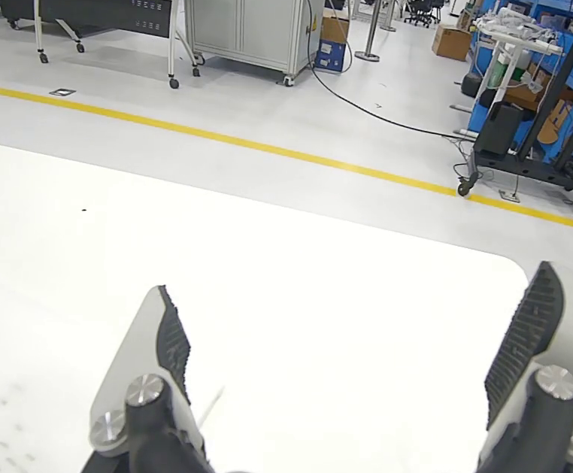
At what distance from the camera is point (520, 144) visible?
6.419 feet

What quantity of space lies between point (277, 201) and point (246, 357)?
1444mm

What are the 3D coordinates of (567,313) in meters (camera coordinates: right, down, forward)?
(0.063, 0.017, 0.072)

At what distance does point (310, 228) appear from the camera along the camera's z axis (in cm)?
47.2

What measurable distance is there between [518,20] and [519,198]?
1206 mm

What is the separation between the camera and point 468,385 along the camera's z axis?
315 millimetres

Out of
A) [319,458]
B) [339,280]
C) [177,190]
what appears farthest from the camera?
[177,190]

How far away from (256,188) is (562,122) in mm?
1842

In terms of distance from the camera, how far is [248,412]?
28.3 cm

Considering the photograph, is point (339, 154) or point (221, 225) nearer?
point (221, 225)

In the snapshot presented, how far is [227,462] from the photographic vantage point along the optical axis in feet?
0.830

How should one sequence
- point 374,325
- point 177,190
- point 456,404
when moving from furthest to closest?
point 177,190 → point 374,325 → point 456,404

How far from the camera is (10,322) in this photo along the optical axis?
32.7 cm

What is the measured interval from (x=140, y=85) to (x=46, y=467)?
276.0 centimetres

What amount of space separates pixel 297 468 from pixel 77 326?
22.8 cm

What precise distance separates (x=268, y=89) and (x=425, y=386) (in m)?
2.844

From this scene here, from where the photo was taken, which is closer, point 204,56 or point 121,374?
point 121,374

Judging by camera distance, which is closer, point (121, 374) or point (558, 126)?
point (121, 374)

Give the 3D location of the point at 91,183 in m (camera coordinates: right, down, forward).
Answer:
(-0.255, -0.070, 0.499)

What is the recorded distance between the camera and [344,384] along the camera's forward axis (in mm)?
308

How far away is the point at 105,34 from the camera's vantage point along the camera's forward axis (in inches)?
133.91

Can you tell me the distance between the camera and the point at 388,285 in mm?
406

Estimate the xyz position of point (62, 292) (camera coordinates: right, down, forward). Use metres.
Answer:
(-0.214, 0.053, 0.358)
